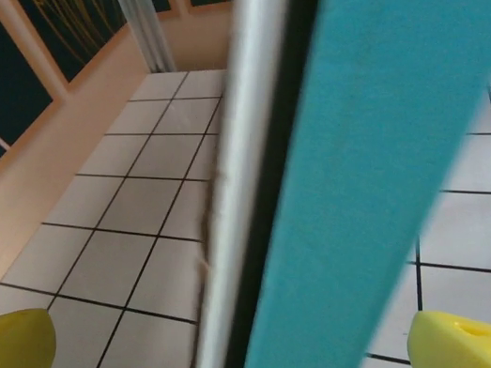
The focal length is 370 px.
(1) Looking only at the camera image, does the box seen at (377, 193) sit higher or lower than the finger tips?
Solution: higher
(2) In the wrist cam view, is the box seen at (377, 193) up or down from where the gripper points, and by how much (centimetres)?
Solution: up: 4.6
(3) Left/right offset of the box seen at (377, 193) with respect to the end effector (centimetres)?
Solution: right: 2.3
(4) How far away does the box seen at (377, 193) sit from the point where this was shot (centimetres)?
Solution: 6.0
